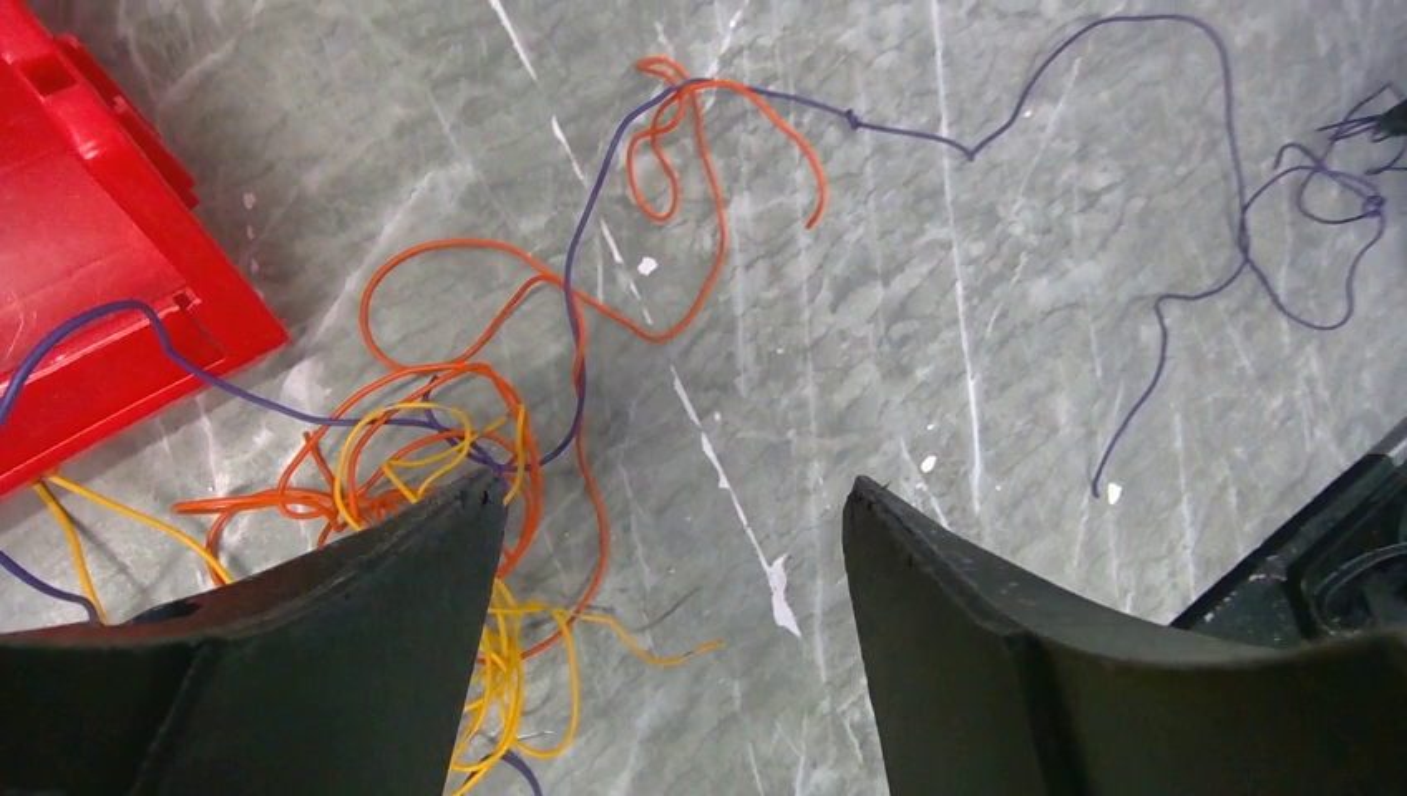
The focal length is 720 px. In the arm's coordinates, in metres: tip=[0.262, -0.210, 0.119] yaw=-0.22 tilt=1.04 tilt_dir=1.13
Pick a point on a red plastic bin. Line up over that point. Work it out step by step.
Red plastic bin: at (105, 241)
Going straight down, the gripper lands at: (574, 484)
Error right in the picture ~ -0.139 m
Error up in the picture ~ 0.067 m
Picture right, in the arm's axes = (cos(yaw), sin(yaw)) = (cos(-0.22), sin(-0.22)) = (0.976, -0.218)
Picture up, in the arm's axes = (-sin(yaw), cos(yaw)) = (0.218, 0.976)
Move = error right * picture right + error up * picture up = -0.139 * (0.976, -0.218) + 0.067 * (0.218, 0.976) = (-0.121, 0.096) m
New position = tip + move = (0.262, -0.210) + (-0.121, 0.096) = (0.141, -0.114) m
Distance to move = sqrt((-0.121)**2 + 0.096**2) = 0.154 m
Lined up before moving (within 0.02 m)? 0.154 >= 0.02, so no
